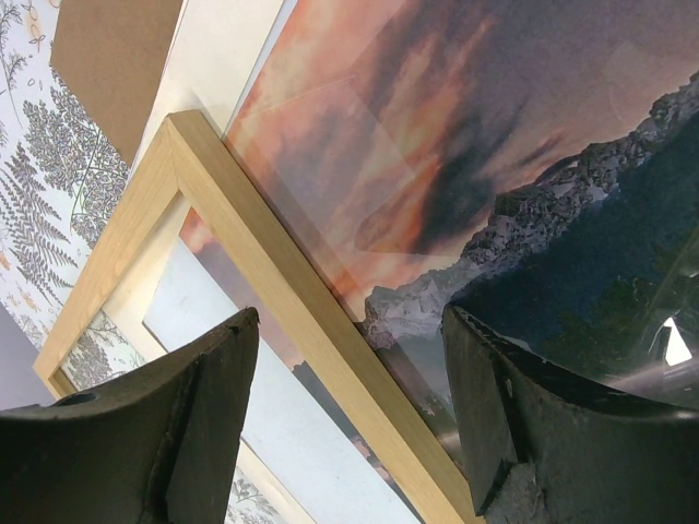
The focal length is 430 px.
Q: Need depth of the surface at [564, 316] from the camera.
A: approx. 5.1 inches
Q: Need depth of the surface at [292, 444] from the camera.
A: approx. 10.0 inches
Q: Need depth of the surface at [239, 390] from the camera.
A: approx. 4.9 inches
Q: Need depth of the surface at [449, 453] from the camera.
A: approx. 7.1 inches
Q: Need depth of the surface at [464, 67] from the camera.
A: approx. 4.5 inches
